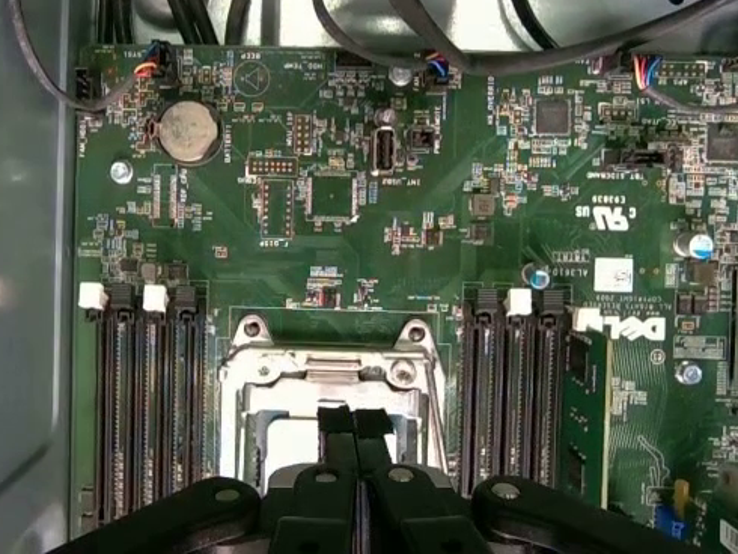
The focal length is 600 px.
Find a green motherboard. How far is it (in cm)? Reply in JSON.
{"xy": [335, 200], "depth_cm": 20.3}
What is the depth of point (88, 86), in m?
0.20
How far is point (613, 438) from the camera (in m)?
0.20
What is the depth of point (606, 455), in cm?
16.9
